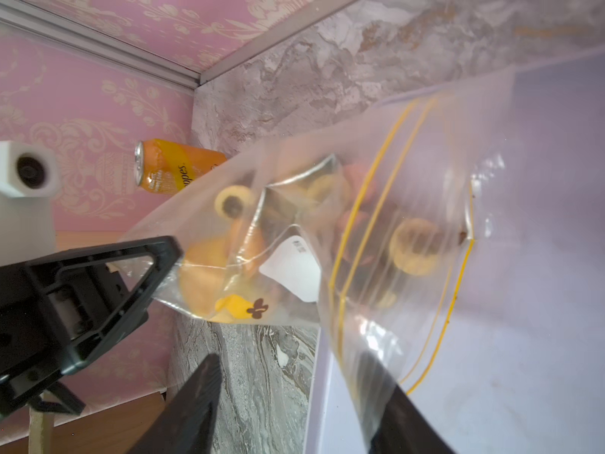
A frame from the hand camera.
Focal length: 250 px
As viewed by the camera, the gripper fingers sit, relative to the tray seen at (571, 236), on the left.
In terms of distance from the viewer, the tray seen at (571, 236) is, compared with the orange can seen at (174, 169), closer.
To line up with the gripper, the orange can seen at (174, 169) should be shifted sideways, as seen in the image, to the right.
